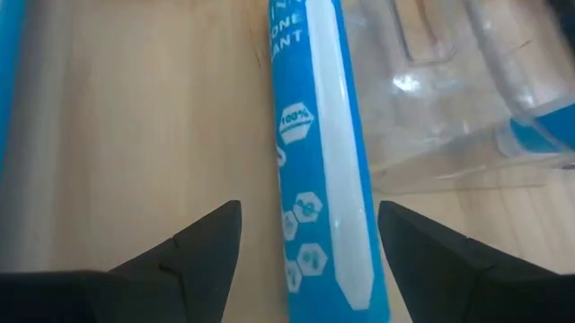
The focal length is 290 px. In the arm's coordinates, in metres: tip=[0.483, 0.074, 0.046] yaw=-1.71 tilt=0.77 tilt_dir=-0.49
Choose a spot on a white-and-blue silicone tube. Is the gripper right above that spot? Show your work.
White-and-blue silicone tube: at (323, 170)
Where the gripper would land: (289, 221)
Offset right in the picture ≈ 0.011 m
Offset up in the picture ≈ 0.022 m
Picture right, in the arm's axes = (cos(yaw), sin(yaw)) = (cos(-1.71), sin(-1.71)) = (-0.139, -0.990)
Picture up, in the arm's axes = (-sin(yaw), cos(yaw)) = (0.990, -0.139)
Move = offset right × picture right + offset up × picture up = 0.011 × (-0.139, -0.990) + 0.022 × (0.990, -0.139) = (0.020, -0.014) m
New position = tip + move = (0.483, 0.074) + (0.020, -0.014) = (0.503, 0.060) m
Length of the move = √(0.020² + (-0.014)²) = 0.024 m
Lined up (within 0.02 m)? 0.024 ≥ 0.02, so no
